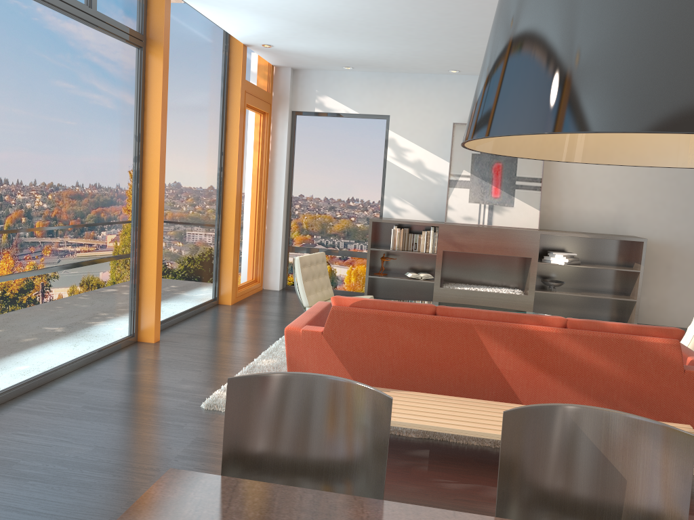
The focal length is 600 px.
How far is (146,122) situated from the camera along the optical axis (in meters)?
5.32

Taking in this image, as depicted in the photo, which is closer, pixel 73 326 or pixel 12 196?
pixel 12 196

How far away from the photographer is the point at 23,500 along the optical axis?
2.77 meters

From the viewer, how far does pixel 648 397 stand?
3.48 metres

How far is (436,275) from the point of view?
25.3ft

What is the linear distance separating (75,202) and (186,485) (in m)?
3.47

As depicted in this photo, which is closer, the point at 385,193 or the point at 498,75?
the point at 498,75

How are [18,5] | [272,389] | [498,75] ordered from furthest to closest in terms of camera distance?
[18,5] > [272,389] > [498,75]

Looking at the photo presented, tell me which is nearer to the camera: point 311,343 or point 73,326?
point 311,343

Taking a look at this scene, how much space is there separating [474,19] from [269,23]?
2062mm

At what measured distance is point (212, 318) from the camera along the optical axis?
21.8 ft

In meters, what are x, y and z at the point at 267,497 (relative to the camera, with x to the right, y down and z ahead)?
(-0.21, 0.63, 1.57)

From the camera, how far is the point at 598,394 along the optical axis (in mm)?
3528

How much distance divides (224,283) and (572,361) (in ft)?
15.9

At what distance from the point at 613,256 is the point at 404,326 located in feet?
17.2

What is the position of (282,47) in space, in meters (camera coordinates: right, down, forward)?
(-0.77, -2.47, 7.17)

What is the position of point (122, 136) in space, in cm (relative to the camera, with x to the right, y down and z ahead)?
(-189, -100, 507)

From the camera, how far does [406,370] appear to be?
3.71 meters

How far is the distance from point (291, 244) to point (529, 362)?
222 inches

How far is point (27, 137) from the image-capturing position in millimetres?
3949

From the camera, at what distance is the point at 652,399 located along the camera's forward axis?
348cm

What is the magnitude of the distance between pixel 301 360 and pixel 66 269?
6.52ft

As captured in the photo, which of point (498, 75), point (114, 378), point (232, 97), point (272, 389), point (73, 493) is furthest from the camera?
point (232, 97)
